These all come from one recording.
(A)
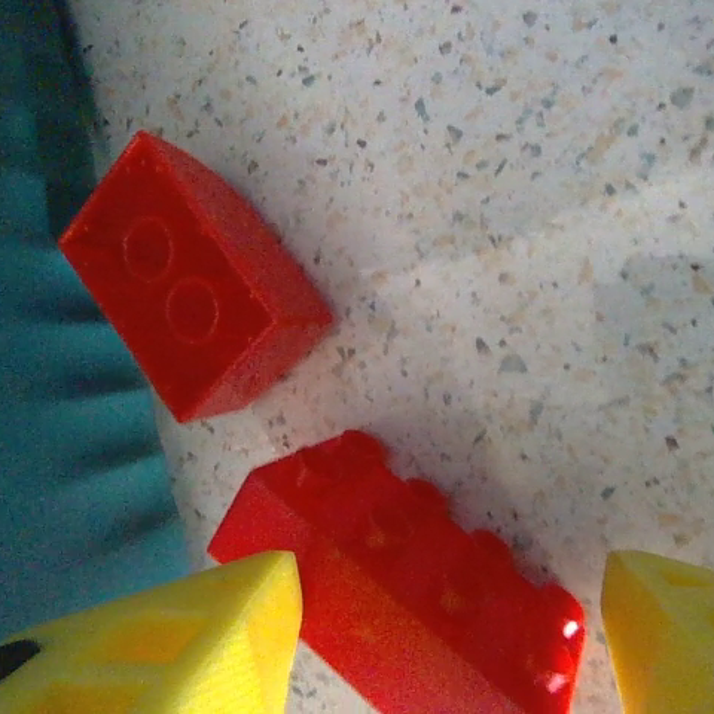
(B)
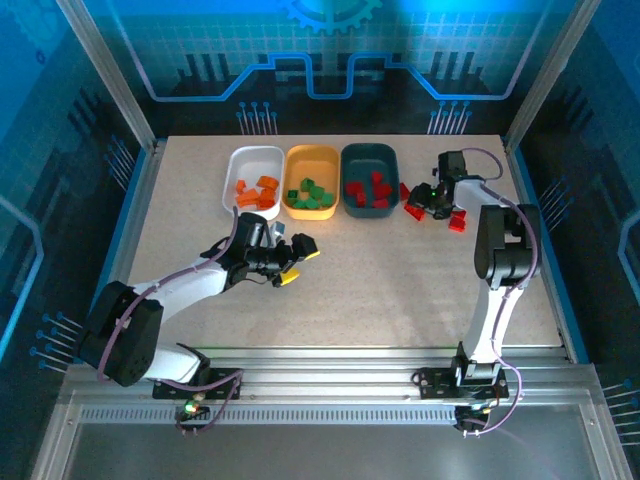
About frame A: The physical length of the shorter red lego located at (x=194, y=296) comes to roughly 52 millimeters.
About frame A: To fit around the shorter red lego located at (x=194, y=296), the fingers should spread 37 millimeters.
